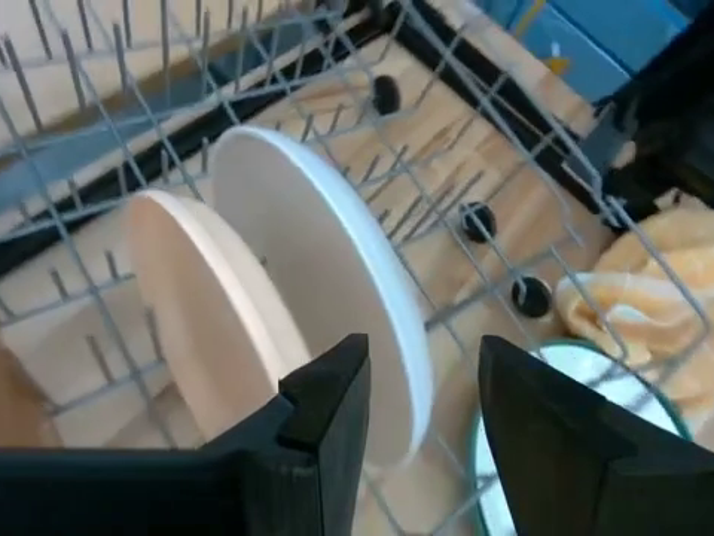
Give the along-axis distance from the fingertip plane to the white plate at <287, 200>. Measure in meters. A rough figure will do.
0.10 m

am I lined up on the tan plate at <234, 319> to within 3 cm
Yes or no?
No

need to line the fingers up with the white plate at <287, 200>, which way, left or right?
Left

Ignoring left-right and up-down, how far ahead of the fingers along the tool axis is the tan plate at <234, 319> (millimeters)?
57 mm

